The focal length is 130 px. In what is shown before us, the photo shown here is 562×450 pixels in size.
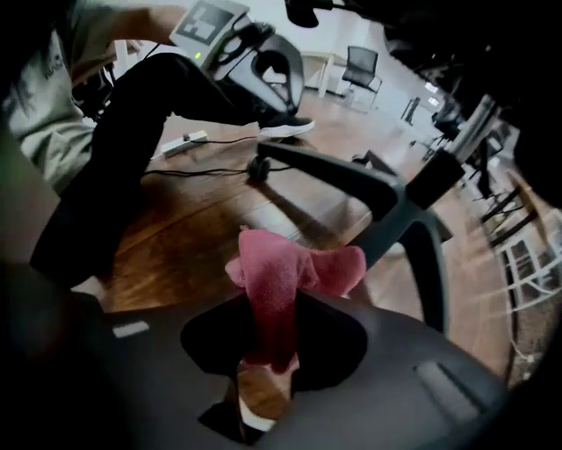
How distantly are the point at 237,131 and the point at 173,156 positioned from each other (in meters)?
0.290

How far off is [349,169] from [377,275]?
9.44 inches

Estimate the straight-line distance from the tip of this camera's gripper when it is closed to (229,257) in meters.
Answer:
0.168

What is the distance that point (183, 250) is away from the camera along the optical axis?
0.797 feet

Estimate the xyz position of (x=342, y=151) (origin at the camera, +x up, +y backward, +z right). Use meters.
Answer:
(0.321, -0.528, 0.295)

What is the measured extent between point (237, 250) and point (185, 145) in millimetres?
461

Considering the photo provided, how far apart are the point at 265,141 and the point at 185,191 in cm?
25.4

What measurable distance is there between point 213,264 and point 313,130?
761 millimetres

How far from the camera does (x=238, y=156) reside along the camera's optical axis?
1.348 ft

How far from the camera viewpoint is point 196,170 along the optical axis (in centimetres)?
36.3

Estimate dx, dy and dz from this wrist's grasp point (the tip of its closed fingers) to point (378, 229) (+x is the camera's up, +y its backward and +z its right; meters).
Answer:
(0.044, -0.030, 0.127)

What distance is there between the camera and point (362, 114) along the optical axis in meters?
1.258

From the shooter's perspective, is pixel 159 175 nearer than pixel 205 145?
Yes

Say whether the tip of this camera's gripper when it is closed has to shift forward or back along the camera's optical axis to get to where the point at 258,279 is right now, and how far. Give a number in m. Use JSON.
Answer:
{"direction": "back", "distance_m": 0.019}

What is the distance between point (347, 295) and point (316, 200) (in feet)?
0.777

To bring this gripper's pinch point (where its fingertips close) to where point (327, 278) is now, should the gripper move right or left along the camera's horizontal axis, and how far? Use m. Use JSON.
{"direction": "right", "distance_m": 0.055}

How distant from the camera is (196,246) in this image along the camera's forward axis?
0.250 meters

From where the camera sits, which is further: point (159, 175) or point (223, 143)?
point (223, 143)

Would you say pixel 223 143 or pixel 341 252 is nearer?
pixel 341 252

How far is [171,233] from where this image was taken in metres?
0.257

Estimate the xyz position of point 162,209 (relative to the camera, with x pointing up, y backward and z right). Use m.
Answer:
(0.033, -0.284, -0.302)

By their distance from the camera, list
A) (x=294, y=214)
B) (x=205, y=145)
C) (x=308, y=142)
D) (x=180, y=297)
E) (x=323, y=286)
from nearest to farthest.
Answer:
(x=323, y=286) → (x=180, y=297) → (x=294, y=214) → (x=205, y=145) → (x=308, y=142)

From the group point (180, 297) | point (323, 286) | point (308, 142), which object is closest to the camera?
point (323, 286)

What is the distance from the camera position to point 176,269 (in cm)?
22.2

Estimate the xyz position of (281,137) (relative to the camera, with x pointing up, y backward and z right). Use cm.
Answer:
(32.2, -45.6, 1.3)

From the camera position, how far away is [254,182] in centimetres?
35.7

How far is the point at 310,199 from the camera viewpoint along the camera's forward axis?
345mm
